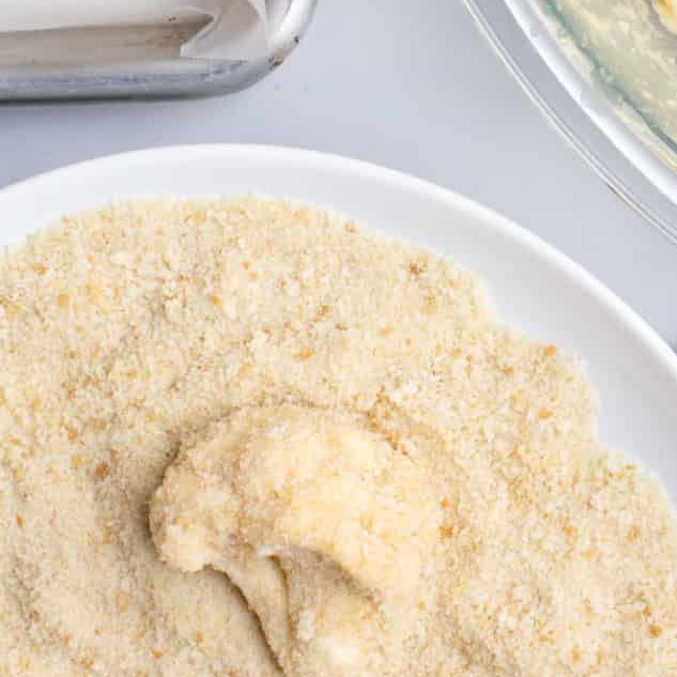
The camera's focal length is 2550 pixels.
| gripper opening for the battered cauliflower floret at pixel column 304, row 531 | 5.0 centimetres |
